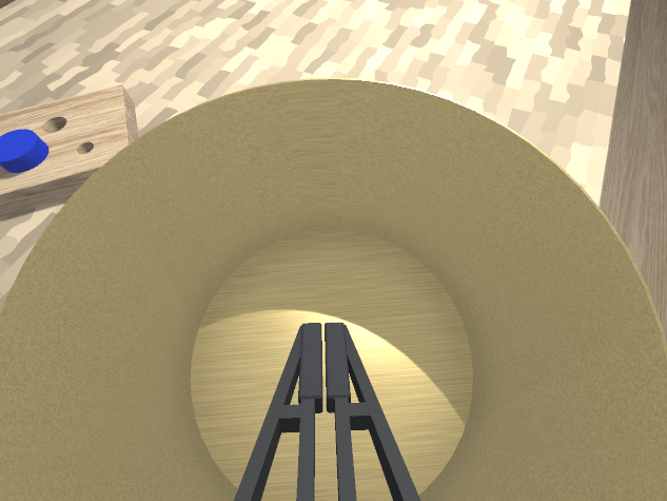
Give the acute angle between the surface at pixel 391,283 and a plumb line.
Roughly 90 degrees

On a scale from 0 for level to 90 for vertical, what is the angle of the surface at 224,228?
Roughly 83 degrees

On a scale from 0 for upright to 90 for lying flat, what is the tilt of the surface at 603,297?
Roughly 2 degrees

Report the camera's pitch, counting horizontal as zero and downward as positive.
Roughly 62 degrees

